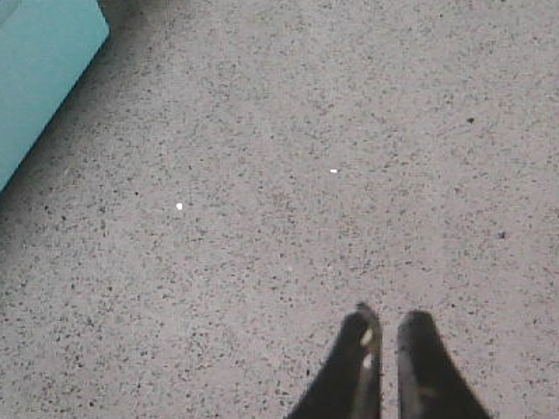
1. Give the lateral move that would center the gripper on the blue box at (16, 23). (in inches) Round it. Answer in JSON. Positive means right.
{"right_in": -9}
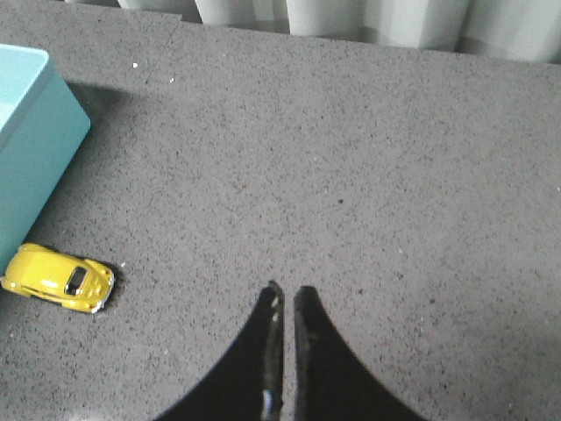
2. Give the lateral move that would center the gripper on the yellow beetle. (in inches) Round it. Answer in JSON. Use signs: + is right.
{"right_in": -7}
